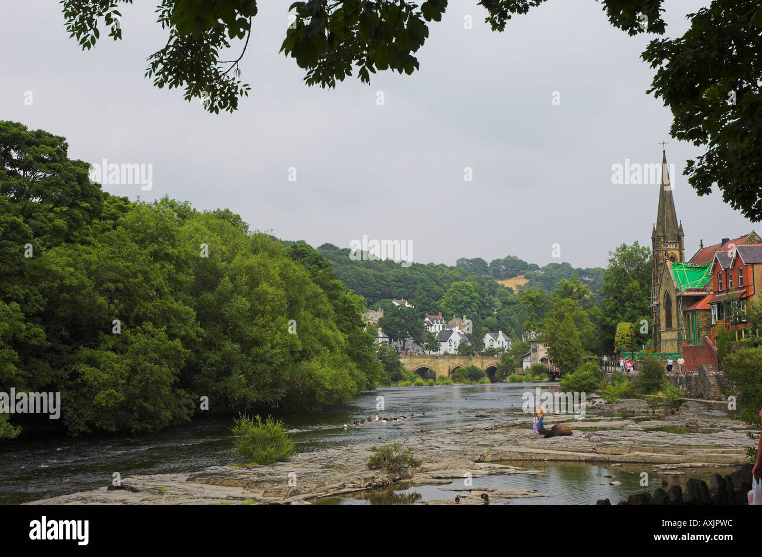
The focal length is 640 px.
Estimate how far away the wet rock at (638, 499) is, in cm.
989.8
